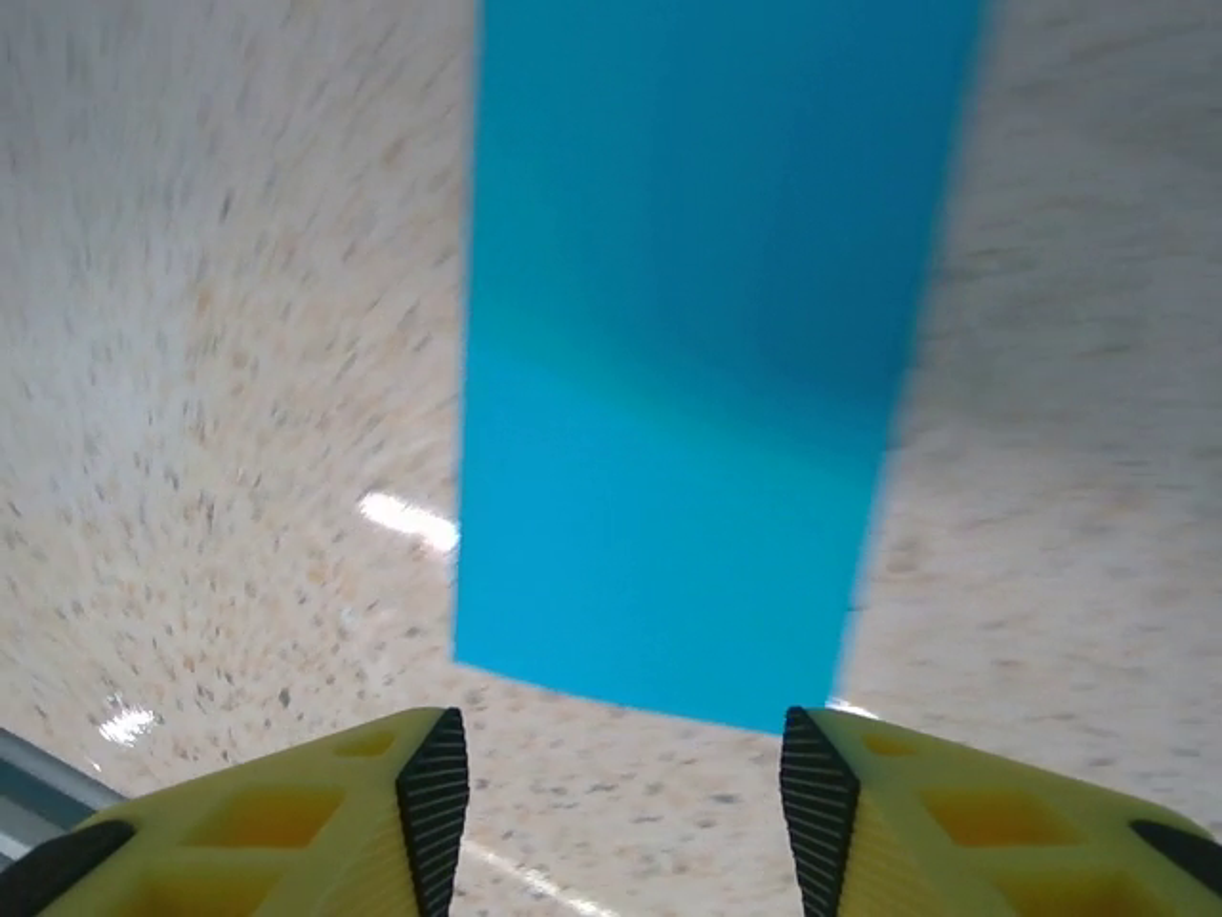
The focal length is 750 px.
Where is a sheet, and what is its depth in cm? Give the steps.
Pixel: (697, 363)
Endpoints: (466, 326), (905, 369)
Size in the image = √((905 − 466)² + (369 − 326)²) = 441 px
Actual size ≈ 9.6 cm
Depth = focal length × actual size ÷ size in the image = 750 × 9.6 ÷ 441 = 16.3 cm
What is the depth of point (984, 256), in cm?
14.3
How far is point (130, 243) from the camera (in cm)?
19.1
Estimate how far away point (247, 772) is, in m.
0.07
